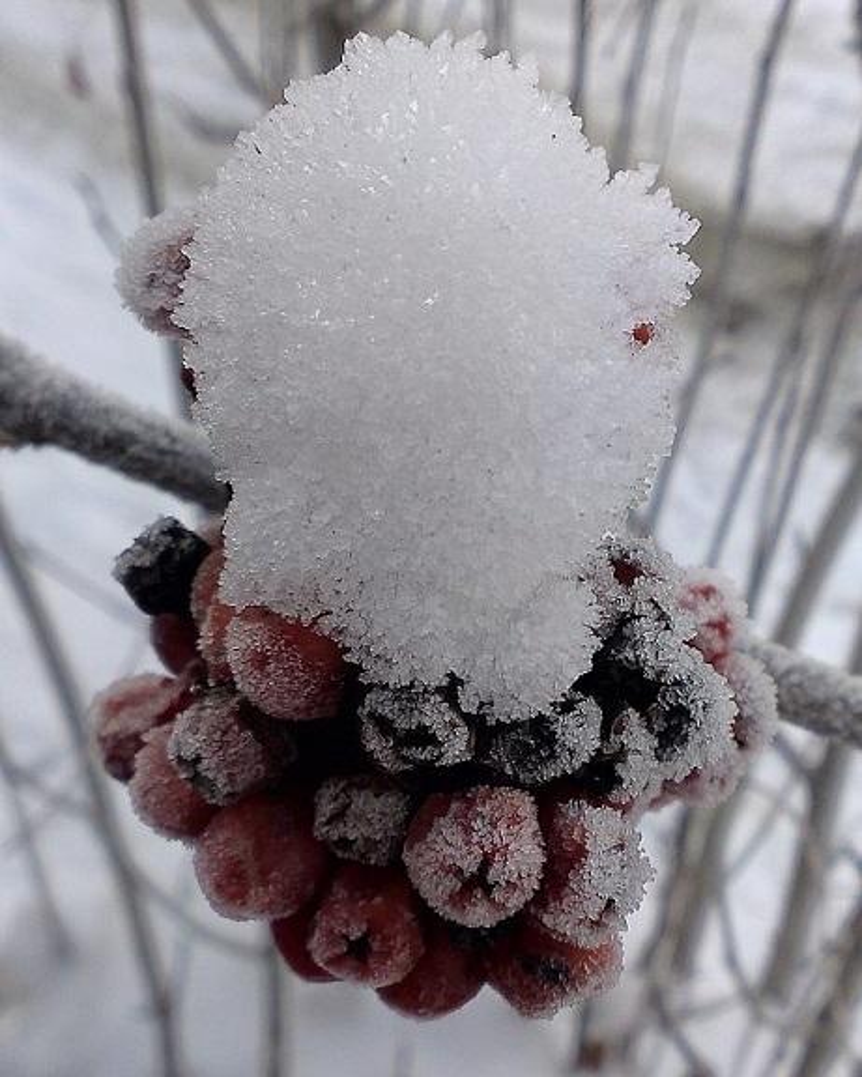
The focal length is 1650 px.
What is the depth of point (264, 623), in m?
0.10
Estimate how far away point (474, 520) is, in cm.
9.2
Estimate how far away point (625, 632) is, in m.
0.10
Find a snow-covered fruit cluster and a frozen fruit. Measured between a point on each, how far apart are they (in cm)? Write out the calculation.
Snow-covered fruit cluster: at (425, 776), depth ~ 10.3 cm
Frozen fruit: at (475, 853), depth ~ 9.7 cm
Gap across the image ~ 0.5 cm
Depth gap = 10.3 - 9.7 = 0.6 cm
Distance = sqrt(gap across the image**2 + depth gap**2) = sqrt(0.5**2 + 0.6**2) = 0.8 cm
